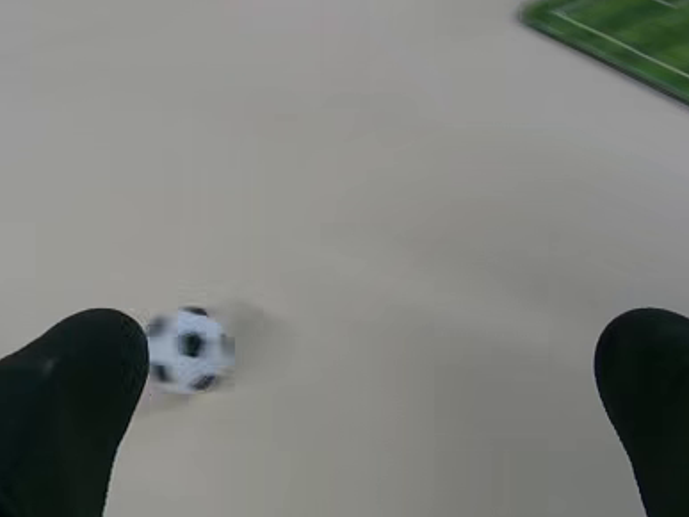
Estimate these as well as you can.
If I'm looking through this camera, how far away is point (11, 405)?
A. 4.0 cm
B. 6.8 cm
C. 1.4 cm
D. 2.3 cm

B

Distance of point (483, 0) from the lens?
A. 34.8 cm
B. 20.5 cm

A

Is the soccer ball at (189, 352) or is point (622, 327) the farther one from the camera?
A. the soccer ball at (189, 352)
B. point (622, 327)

A

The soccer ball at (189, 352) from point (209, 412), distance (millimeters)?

19 mm

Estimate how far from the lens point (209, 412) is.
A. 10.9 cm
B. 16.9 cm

B

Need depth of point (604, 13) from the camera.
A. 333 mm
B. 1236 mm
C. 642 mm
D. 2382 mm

A

